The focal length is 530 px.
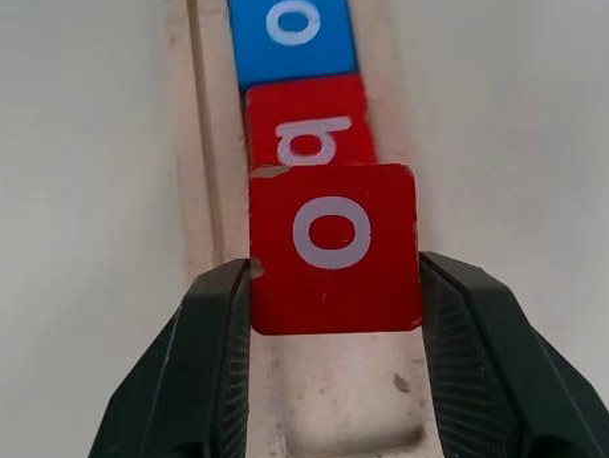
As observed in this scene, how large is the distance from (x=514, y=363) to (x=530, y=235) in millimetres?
78

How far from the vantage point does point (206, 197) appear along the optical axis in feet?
0.420

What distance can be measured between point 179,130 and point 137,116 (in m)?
0.015

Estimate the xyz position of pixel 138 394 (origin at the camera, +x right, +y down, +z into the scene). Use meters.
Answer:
(-0.020, 0.020, 0.064)

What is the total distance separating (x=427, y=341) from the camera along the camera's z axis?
93 mm

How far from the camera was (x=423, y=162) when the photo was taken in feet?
0.445

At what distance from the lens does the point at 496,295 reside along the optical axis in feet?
0.246

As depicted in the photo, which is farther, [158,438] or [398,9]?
[398,9]

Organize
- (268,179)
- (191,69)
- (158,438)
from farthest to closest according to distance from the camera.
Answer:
(191,69) > (268,179) > (158,438)

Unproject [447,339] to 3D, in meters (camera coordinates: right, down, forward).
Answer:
(0.022, 0.017, 0.080)

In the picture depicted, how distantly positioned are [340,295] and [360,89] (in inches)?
2.33

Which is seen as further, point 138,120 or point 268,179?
point 138,120

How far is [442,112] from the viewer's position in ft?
0.453

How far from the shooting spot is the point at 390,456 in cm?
11.8

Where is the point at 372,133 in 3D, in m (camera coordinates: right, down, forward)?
(0.017, -0.024, 0.132)

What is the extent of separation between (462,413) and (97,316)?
93 mm

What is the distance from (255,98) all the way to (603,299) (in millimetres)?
101

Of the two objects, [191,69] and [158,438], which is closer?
[158,438]

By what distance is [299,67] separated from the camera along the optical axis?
12.9cm

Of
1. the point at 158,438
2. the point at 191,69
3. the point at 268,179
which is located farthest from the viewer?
the point at 191,69

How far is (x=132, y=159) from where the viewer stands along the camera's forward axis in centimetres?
13.6

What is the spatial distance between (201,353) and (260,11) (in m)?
0.096

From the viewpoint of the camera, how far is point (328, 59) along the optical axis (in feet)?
0.426
